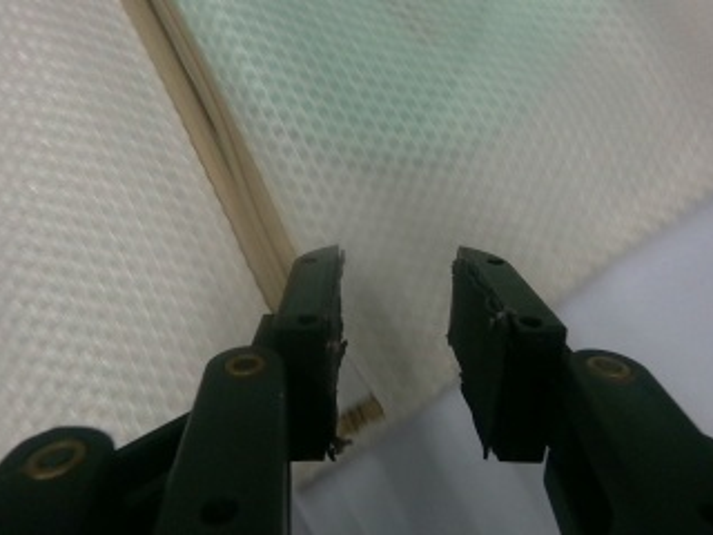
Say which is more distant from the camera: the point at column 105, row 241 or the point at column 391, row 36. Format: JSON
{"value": "point at column 391, row 36"}
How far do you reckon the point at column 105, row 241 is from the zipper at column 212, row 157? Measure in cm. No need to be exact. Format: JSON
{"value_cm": 4}
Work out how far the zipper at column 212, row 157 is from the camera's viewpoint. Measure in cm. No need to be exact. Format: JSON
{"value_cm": 14}
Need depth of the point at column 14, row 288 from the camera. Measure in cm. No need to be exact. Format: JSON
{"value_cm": 13}
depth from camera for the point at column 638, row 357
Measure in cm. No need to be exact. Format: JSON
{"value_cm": 14}
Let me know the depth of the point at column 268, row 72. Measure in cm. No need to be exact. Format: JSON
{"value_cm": 14}
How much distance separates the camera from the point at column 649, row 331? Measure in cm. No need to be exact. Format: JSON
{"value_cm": 15}
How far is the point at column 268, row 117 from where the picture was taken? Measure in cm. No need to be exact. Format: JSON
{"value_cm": 14}
